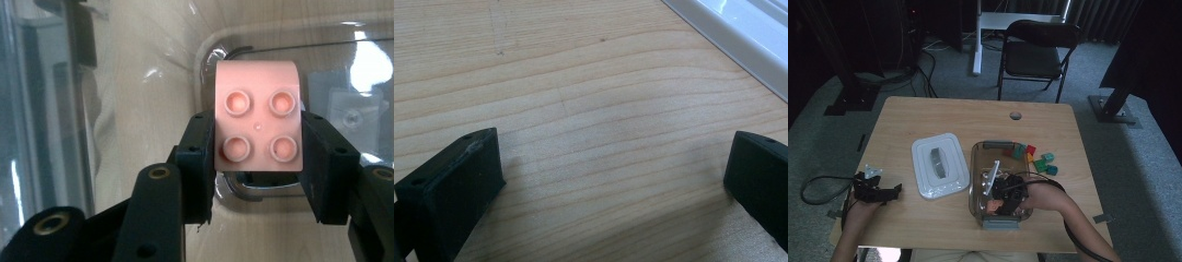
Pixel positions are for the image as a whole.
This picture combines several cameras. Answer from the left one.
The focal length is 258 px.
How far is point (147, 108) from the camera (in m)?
0.178
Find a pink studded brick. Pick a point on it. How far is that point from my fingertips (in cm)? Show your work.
Where the fingertips would meet: at (250, 134), depth ≈ 11.2 cm
Pink studded brick: at (258, 117), depth ≈ 10.6 cm
Forward = object depth − fingertip depth = 10.6 − 11.2 = -0.6 cm
Right of the fingertips ≈ 0.3 cm
Down from the fingertips ≈ -0.8 cm
Straight-line distance = √(forward² + right² + down²) = √((-0.6)² + 0.3² + (-0.8)²) = 1.0 cm
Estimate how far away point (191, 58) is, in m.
0.174
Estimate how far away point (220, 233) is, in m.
0.180
